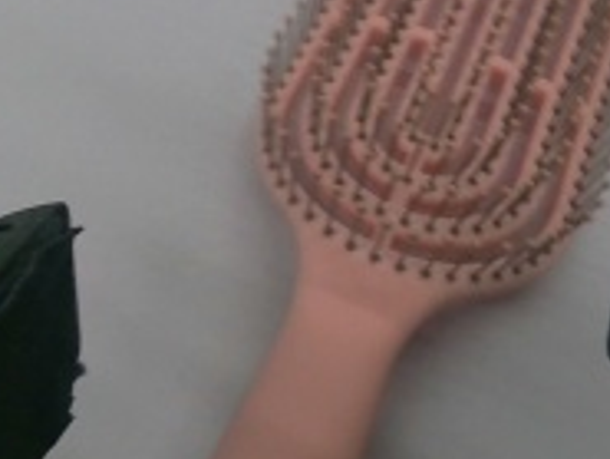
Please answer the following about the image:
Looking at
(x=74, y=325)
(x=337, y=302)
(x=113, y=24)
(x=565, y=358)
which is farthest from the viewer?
(x=113, y=24)

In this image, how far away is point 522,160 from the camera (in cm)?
14.1

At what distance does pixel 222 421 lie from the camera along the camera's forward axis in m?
0.140

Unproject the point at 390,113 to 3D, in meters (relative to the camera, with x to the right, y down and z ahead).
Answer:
(0.017, -0.023, 0.142)

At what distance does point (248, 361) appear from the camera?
145 mm

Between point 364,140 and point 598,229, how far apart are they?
5.9 centimetres

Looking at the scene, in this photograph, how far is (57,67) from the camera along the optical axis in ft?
0.546

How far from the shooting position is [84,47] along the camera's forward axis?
169 millimetres

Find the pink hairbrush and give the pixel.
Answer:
(459,100)

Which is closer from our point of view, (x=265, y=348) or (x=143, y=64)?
(x=265, y=348)

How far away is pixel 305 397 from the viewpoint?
122 millimetres

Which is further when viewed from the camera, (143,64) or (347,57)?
(143,64)

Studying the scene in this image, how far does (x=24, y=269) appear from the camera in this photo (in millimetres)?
79

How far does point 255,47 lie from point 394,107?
1.82 inches

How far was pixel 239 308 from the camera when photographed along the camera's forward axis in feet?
0.487

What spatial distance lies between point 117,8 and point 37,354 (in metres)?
0.118

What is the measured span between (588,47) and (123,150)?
102 mm

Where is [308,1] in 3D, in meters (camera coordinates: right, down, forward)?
(0.001, -0.055, 0.172)
